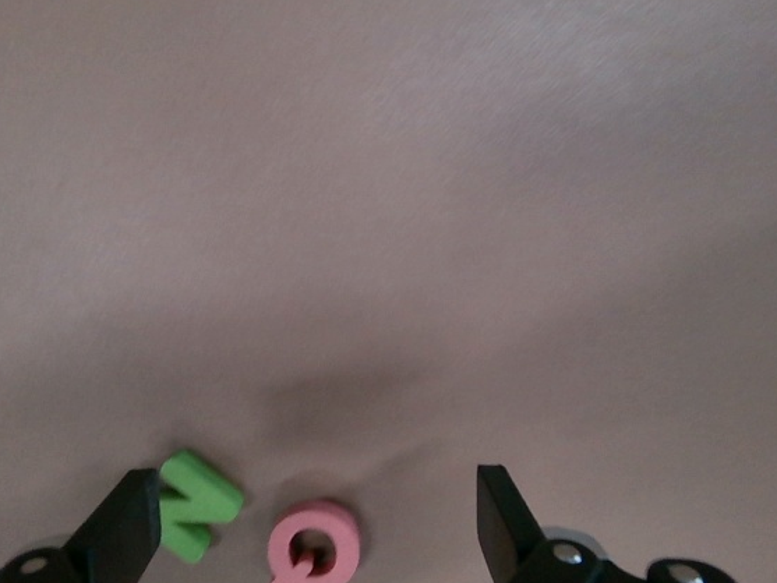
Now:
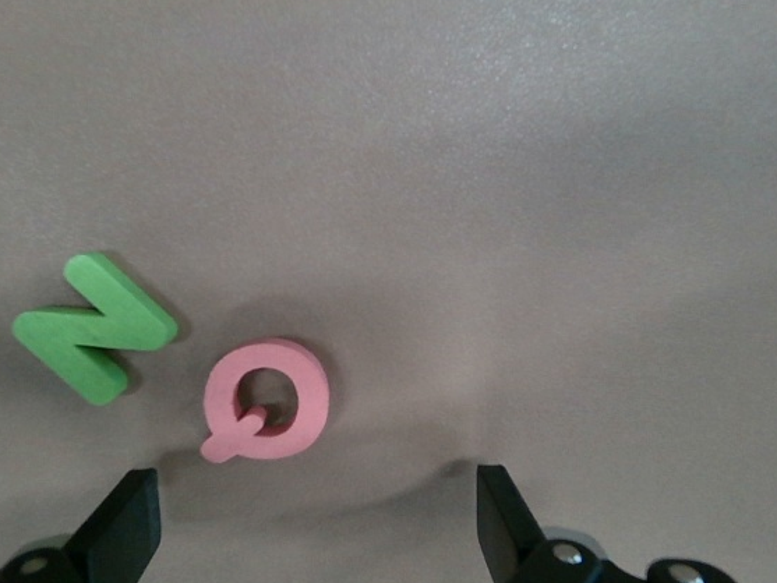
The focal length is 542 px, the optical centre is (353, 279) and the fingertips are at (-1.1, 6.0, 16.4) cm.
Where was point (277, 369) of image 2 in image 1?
[318, 528]
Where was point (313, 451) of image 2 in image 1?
[351, 581]
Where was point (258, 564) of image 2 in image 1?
out of view
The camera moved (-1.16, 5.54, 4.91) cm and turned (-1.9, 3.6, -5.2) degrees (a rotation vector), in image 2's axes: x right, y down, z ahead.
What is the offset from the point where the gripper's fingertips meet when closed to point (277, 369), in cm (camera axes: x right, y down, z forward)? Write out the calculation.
In image 1: (318, 528)
Lens distortion: small
Without the rotation = (318, 528) rotated by (1.9, -3.6, 5.2) degrees = (263, 503)
Parallax in y = 503 − 369 = 134 px
Pixels from centre = 503 − 279 = 224 px
Depth = (focal length × move down − pixels from centre × move ahead) ÷ parallax = (542 × 5.54 − 224 × 4.91) ÷ 134 = (3002.68 − 1099.84) ÷ 134 = 1902.84 ÷ 134 = 14.2 cm
Right of the camera = (x − centre x) × depth ÷ focal length = (277 − 353) × 14.2 ÷ 542 = -2.0 cm
Down from the camera = (y − centre y) × depth ÷ focal length = (369 − 279) × 14.2 ÷ 542 = 2.4 cm
From the fingertips = (right, down, depth) − fingertips = (-2.0, 2.4, 14.2) − (-1.1, 6.0, 16.4) = (-0.9, -3.6, -2.2) cm
Is that point where the fingertips would close? no
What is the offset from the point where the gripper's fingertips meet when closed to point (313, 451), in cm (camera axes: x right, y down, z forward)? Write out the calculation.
In image 1: (351, 581)
Lens distortion: small
Without the rotation = (351, 581) rotated by (1.9, -3.6, 5.2) degrees = (291, 556)
Parallax in y = 556 − 451 = 105 px
Pixels from centre = 556 − 279 = 277 px
Depth = (focal length × move down − pixels from centre × move ahead) ÷ parallax = (542 × 5.54 − 277 × 4.91) ÷ 105 = (3002.68 − 1360.07) ÷ 105 = 1642.61 ÷ 105 = 15.6 cm
Right of the camera = (x − centre x) × depth ÷ focal length = (313 − 353) × 15.6 ÷ 542 = -1.2 cm
Down from the camera = (y − centre y) × depth ÷ focal length = (451 − 279) × 15.6 ÷ 542 = 5.0 cm
From the fingertips = (right, down, depth) − fingertips = (-1.2, 5.0, 15.6) − (-1.1, 6.0, 16.4) = (-0.1, -1.0, -0.8) cm
Is that point where the fingertips would close? maybe
